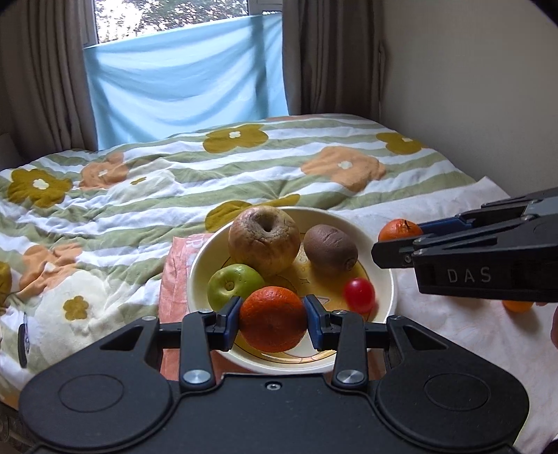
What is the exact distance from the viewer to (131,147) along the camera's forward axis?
38.08 inches

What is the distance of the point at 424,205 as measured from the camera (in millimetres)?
368

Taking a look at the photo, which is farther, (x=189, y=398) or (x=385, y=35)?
(x=385, y=35)

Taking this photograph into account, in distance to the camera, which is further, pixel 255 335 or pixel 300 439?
pixel 255 335

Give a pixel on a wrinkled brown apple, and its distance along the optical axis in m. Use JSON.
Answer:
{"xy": [264, 239], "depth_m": 0.233}

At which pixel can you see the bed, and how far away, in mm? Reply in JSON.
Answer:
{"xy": [140, 196], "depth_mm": 762}

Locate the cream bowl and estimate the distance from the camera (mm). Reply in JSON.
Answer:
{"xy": [383, 290], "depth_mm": 229}

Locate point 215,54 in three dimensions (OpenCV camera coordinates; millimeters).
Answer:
(-316, -1017, 1115)

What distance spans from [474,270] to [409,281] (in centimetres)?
20.3

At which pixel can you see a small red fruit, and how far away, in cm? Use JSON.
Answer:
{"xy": [359, 294], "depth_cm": 22.4}

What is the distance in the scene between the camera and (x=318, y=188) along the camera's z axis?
2.348 ft

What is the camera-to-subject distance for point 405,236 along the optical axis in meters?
0.157

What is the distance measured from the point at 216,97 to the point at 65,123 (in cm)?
86.7

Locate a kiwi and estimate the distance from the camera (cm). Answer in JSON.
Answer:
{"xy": [330, 251], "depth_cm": 25.2}

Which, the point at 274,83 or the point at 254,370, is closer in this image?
the point at 254,370

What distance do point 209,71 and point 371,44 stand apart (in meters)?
0.920

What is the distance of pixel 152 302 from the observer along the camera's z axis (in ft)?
1.536

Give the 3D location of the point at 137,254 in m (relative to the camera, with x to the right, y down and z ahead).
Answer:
(-0.341, 0.030, 0.591)

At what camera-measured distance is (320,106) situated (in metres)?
1.341

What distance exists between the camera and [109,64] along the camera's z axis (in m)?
0.938

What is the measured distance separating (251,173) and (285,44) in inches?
33.84

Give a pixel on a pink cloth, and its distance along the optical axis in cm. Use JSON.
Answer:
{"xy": [176, 279], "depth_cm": 26.8}

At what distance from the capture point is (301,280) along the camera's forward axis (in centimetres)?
26.8
